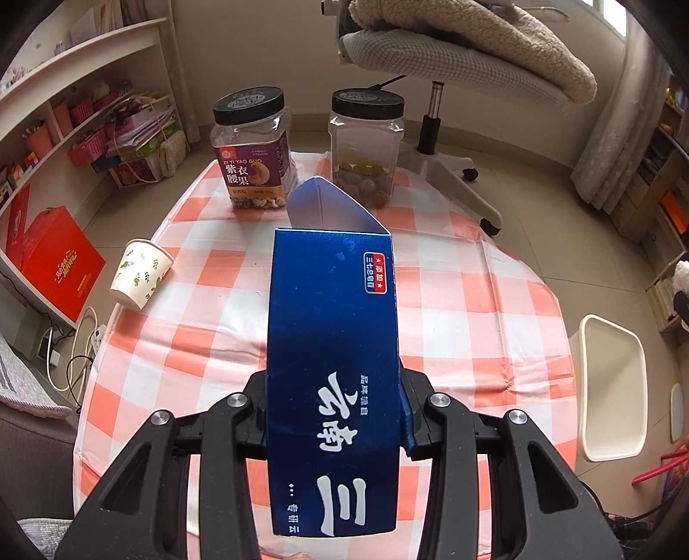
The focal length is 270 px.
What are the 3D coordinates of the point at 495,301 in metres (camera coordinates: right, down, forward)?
(0.197, 0.020, 0.293)

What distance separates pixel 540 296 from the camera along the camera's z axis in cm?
30.1

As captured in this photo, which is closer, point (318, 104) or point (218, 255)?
point (218, 255)

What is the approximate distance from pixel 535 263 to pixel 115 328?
40.97 inches

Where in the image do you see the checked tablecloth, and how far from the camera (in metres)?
[474,302], 0.296 metres

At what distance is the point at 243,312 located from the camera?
0.29 metres

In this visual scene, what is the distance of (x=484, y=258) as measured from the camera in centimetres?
32.8

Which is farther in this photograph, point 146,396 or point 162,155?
point 162,155

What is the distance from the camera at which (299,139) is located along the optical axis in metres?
1.08

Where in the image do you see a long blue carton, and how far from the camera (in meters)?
(332, 366), 0.075 meters

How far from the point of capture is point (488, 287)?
0.31m

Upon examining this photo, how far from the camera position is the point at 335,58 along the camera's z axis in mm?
817

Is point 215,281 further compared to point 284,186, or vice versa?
point 284,186

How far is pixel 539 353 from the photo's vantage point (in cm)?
25.4

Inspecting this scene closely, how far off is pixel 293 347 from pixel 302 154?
48.7 cm

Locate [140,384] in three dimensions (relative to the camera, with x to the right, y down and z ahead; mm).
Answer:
(-236, 117, 233)

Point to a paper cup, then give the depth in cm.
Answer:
(140,274), 26.9 cm

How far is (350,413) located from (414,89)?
4.203ft

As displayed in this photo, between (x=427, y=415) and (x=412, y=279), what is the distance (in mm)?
253

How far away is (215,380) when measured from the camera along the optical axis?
245 millimetres
